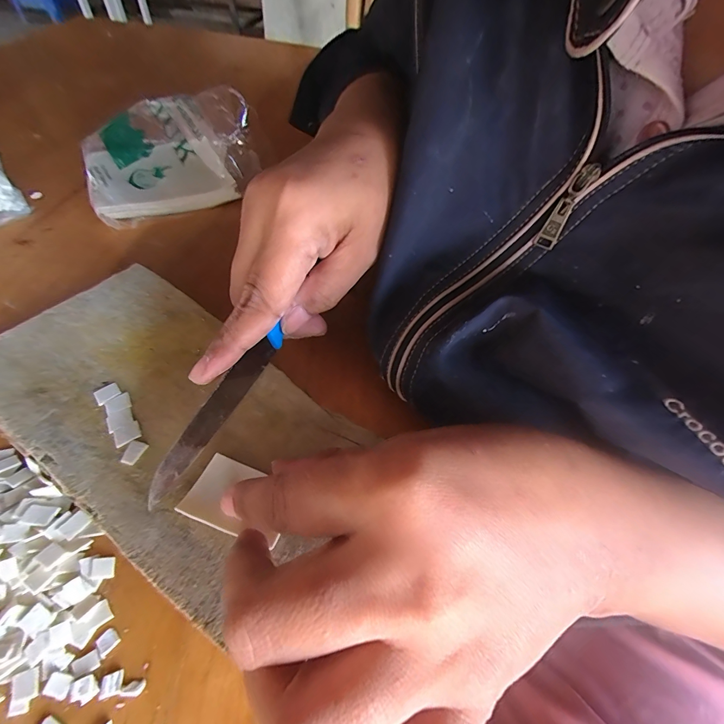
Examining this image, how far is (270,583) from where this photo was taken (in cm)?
9.2

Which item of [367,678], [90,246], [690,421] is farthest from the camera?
[90,246]

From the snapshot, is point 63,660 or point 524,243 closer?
point 63,660

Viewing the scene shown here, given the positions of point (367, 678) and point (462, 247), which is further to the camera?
point (462, 247)

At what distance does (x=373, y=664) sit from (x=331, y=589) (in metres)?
0.019

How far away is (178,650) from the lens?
13.0 centimetres

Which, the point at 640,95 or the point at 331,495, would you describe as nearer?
the point at 331,495

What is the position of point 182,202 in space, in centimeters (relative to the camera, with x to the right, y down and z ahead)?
(-14.0, -12.4, 27.6)

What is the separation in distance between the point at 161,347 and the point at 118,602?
115 mm

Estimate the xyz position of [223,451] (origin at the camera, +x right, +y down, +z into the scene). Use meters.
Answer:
(-0.062, 0.040, 0.160)

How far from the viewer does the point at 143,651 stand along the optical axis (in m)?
0.128

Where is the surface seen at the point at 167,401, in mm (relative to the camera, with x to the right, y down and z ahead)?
(-95, 19, 174)

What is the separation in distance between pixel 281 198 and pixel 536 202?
0.117 meters

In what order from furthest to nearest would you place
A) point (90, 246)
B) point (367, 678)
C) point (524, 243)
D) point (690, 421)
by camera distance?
point (90, 246) > point (524, 243) > point (690, 421) > point (367, 678)

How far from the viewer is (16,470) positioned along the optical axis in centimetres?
15.7

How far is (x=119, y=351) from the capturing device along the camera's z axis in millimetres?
186

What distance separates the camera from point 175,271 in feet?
0.805

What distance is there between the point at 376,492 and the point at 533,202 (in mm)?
153

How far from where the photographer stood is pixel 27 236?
250 mm

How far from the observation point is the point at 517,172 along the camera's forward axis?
0.165m

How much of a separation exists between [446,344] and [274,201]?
0.306 feet

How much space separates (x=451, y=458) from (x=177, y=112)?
30.8 cm

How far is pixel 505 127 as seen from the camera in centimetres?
16.1
